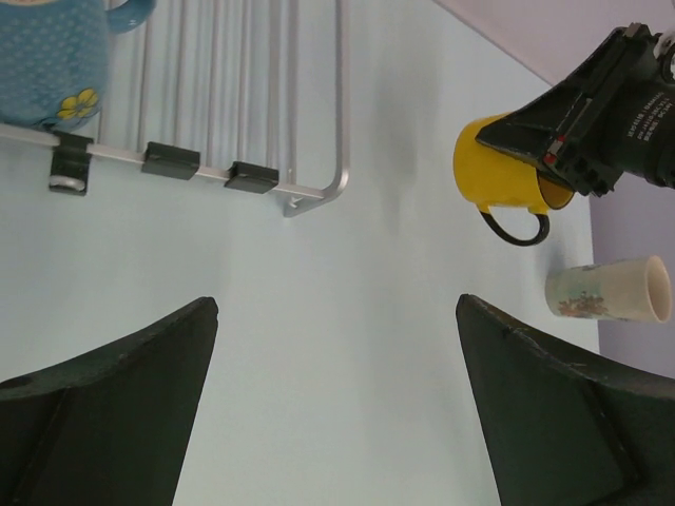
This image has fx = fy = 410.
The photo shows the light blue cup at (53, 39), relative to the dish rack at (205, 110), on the left.
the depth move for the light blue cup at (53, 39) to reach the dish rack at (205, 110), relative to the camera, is farther
